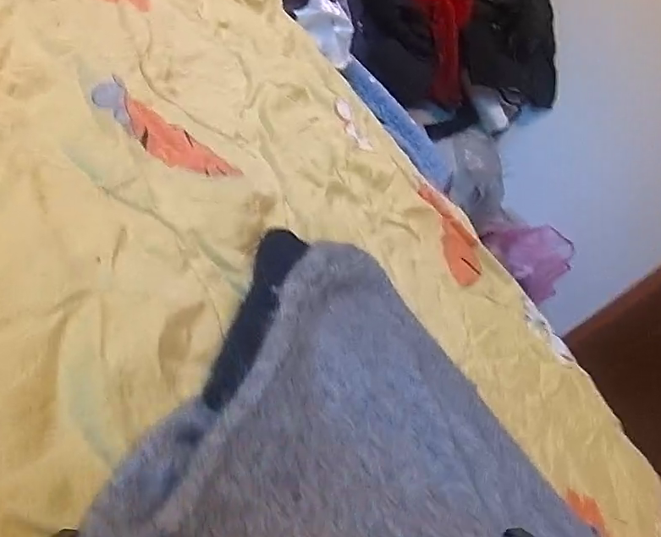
Compute the depth of the surface at (x=46, y=407) in camera coordinates.
A: 282 millimeters B: 155 millimeters
Answer:
B
Compute the depth of the surface at (x=483, y=330) in camera coordinates.
A: 543 millimeters B: 854 millimeters C: 346 millimeters
Answer:
A
Compute the depth of the surface at (x=401, y=195) in camera coordinates.
A: 574 millimeters B: 1610 millimeters C: 961 millimeters
Answer:
A
Compute the depth of the surface at (x=591, y=153) in camera coordinates.
A: 618 millimeters B: 1186 millimeters C: 2274 millimeters D: 4361 millimeters
Answer:
C
Compute the depth of the surface at (x=463, y=163) in camera coordinates.
A: 1261 millimeters B: 1907 millimeters
Answer:
B
Compute the depth of the surface at (x=563, y=35) in camera coordinates.
A: 1134 millimeters B: 2196 millimeters
Answer:
B
How far does the surface at (x=55, y=336) lie from the point of view of this shot?
A: 173 millimeters B: 96 millimeters
Answer:
A
